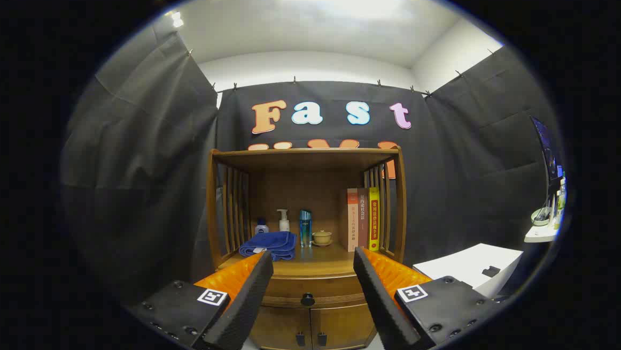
- camera depth of the countertop at (324, 257): 579 millimetres.
- the white pump bottle at (283, 221) vs the drawer at (308, 289) nearer: The drawer.
- depth at the tall blue bottle at (305, 227): 743 millimetres.
- d(the tall blue bottle at (305, 227), the folded blue towel at (269, 245)): 220 millimetres.
- viewer distance to the folded blue towel at (269, 245): 564 millimetres.
